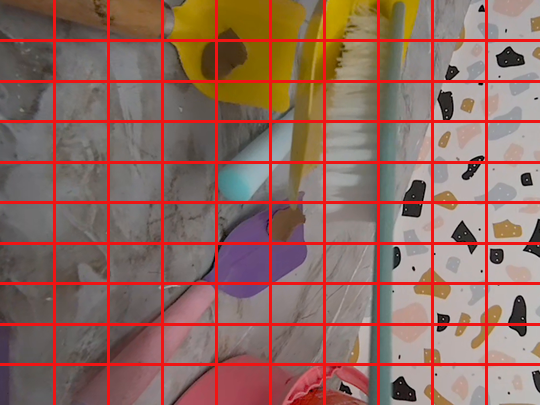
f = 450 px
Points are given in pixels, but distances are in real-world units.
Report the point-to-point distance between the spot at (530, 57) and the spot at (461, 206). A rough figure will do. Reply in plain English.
I get 236 mm.
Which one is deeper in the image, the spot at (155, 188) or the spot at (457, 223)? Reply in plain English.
The spot at (457, 223), I'd say.
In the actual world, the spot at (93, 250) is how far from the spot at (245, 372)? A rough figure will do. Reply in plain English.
Estimated: 162 mm.
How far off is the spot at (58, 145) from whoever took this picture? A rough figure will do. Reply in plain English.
241 mm from the camera.
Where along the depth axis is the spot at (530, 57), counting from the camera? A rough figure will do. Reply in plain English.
Estimated at 612 mm.
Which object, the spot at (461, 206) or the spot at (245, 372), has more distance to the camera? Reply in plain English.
It's the spot at (461, 206).
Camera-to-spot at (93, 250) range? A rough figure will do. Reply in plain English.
About 271 mm from the camera.
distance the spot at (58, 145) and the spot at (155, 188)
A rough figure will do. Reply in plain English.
Best guess: 62 mm.
